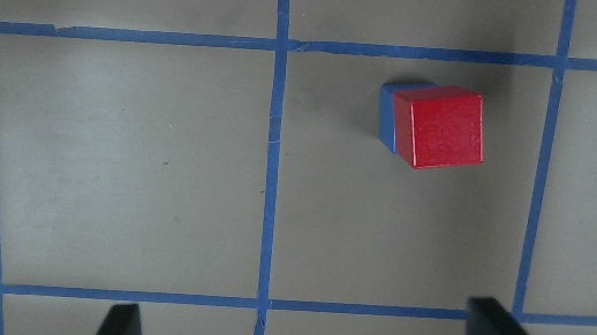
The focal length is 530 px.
> Should the TCP slide left or right to align with the red block seen at column 438, row 120?
right
> What planar nudge makes the fingers point straight at the blue block seen at column 387, row 131? (Unit: centimetres) Roughly is fine.
right: 9, up: 2
> If the hand keeps moving straight where it points, how far until the fingertips are level with the blue block seen at column 387, row 131? (Unit: centimetres) Roughly is fine. Digits only.
28
> From the gripper's perspective, how far above or below its aim is the red block seen at column 438, row 120? (Unit: centimetres) Roughly is fine.
up: 4
> How far to go forward till I'm level with the red block seen at column 438, row 120? (Unit: centimetres) Roughly is fine. Digits only.
21
